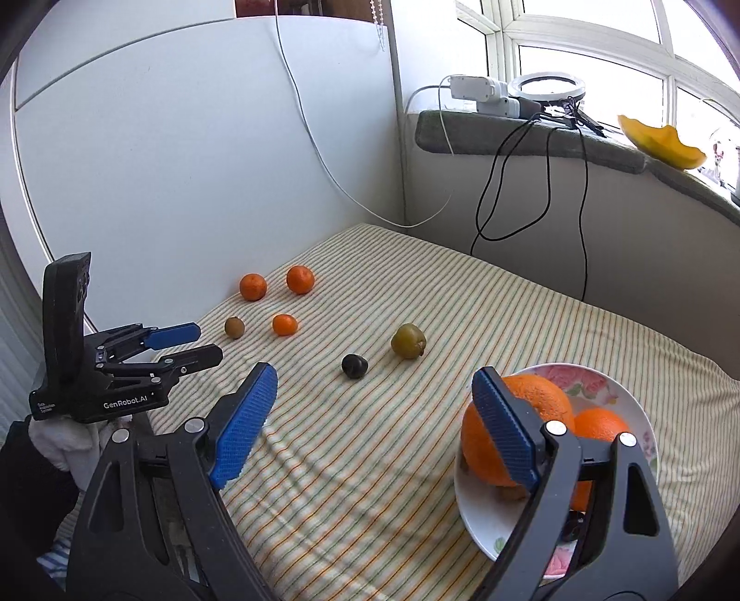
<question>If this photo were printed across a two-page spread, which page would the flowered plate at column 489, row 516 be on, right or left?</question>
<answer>Right</answer>
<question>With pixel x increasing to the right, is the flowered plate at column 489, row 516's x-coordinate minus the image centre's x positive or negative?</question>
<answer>Positive</answer>
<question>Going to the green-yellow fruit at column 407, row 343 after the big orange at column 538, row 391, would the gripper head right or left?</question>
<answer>Left</answer>
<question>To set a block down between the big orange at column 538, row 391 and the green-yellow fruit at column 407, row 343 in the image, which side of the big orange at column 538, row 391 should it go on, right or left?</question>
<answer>Left</answer>
